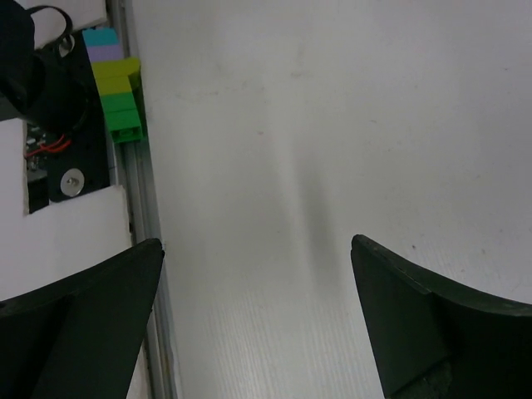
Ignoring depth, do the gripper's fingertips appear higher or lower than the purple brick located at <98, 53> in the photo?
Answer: lower
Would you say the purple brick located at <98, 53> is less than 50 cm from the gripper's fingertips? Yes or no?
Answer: yes
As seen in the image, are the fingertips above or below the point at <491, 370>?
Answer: above
